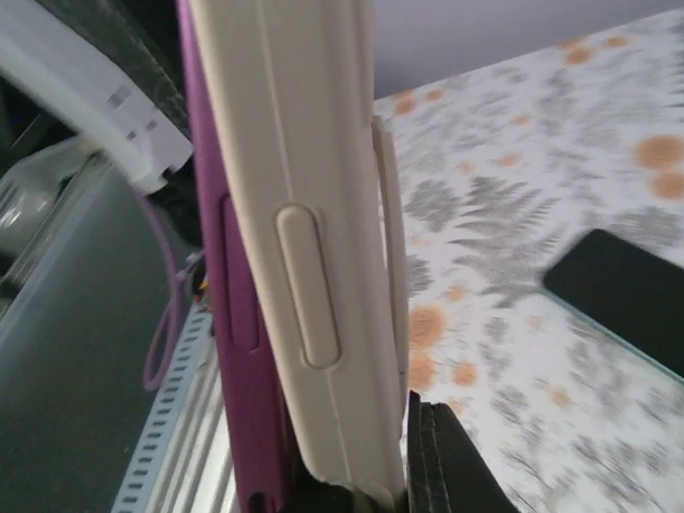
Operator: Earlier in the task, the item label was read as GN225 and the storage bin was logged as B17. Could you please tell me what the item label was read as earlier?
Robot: GN225
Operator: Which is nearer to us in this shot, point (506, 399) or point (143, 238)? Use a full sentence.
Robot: Comparing how far point (506, 399) and point (143, 238) are from the camera, the nearer is point (506, 399).
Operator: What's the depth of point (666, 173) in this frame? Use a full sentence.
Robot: From where the picture was taken, point (666, 173) is about 36.8 centimeters away.
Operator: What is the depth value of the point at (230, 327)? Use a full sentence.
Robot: The point at (230, 327) has a depth from the camera of 5.7 centimeters.
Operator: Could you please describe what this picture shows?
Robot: A cream-coloured case-like object and a purple one stand upright close to the camera, with a dark phone-like object lying on a floral-patterned surface to the right and a metal rail and cables to the left.
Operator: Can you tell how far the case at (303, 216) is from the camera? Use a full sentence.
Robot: The estimated depth of the case at (303, 216) from the camera is 4.3 centimeters.
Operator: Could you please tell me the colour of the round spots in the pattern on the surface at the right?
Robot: Orange
